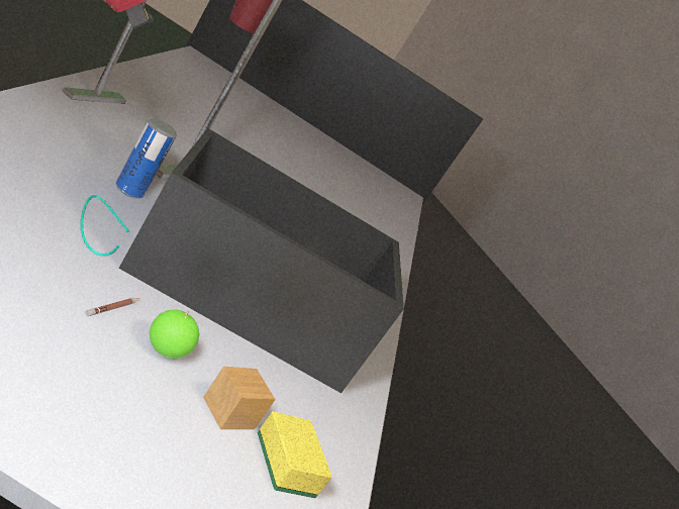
Range to pixel (138, 425)? No need to be exact.
Answer:
889mm
What's the extra depth of the can at (146, 159) beyond the cube at (238, 398)? No need to be exact.
Answer:
360mm
please estimate depth for the pen at (111, 306)
No need to be exact.
Answer:
1035mm
which is deeper the sponge at (293, 455) or pixel (150, 124)
Answer:
pixel (150, 124)
Pixel (111, 264) — depth? No need to be exact.
Answer:
1136mm
